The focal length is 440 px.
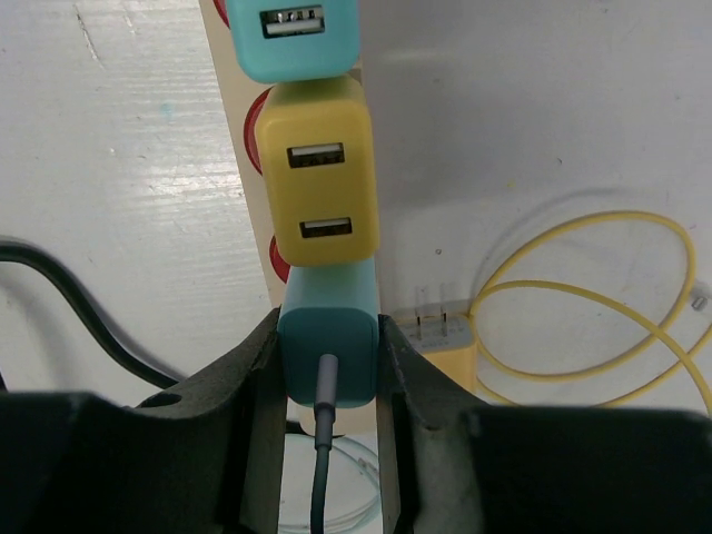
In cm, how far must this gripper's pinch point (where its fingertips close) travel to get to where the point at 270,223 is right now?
4.3

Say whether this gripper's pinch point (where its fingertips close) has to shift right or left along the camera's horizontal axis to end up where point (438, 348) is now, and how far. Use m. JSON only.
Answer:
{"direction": "right", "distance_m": 0.046}

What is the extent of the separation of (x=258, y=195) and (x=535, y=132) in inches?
4.41

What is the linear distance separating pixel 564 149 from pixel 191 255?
16.6 cm

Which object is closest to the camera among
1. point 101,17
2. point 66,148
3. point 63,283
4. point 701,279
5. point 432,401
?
point 432,401

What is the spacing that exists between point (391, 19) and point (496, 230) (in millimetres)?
99

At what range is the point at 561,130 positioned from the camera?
0.17 m

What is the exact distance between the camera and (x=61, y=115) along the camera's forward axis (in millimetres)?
159

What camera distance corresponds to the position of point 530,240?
0.661 feet

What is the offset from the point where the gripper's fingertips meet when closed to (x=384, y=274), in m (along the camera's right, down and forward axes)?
(0.020, -0.016, 0.058)

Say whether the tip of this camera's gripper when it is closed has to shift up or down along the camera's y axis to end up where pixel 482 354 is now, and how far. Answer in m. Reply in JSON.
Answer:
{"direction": "down", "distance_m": 0.029}

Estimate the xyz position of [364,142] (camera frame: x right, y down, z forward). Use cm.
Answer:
(0.2, -2.7, 9.2)

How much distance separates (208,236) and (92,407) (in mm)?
162

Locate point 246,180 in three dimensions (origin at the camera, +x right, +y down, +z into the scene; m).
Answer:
(-0.037, -0.030, 0.148)

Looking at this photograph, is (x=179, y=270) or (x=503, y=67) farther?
(x=179, y=270)

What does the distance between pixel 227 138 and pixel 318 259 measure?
85 millimetres

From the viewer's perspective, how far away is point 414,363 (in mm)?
98

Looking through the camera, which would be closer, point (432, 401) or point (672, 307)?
point (432, 401)

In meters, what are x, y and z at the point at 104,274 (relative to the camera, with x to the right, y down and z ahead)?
(-0.115, 0.002, 0.198)

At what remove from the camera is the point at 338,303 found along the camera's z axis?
116 millimetres

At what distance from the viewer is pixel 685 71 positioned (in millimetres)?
163

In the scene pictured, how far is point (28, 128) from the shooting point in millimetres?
161

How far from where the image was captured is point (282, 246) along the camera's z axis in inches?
4.20

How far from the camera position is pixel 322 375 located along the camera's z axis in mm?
118

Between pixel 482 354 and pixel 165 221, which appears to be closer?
pixel 165 221

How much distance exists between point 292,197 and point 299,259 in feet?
0.06

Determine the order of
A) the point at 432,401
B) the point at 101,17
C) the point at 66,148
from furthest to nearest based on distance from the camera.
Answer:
the point at 66,148
the point at 101,17
the point at 432,401
